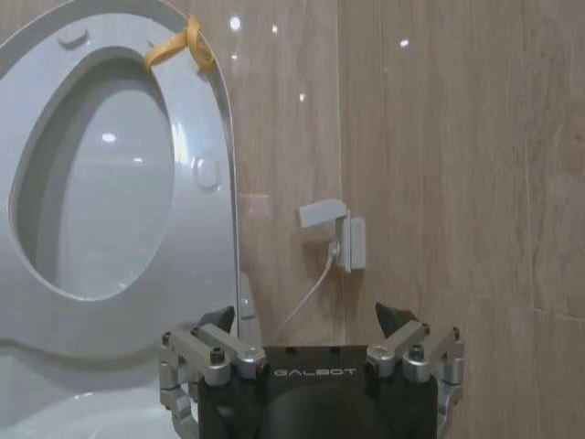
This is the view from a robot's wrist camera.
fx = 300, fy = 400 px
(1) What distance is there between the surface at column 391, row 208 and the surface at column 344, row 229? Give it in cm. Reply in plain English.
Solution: About 15.5 centimetres apart.
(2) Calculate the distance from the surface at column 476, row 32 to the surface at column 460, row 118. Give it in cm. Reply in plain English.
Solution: That's roughly 7.9 centimetres.
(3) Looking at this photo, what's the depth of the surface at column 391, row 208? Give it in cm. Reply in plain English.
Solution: Somewhere near 58.0 centimetres.
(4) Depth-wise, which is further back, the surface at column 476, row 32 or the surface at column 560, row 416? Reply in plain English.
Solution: I think the surface at column 476, row 32.
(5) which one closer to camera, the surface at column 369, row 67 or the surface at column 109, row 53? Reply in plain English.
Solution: The surface at column 109, row 53 is closest.
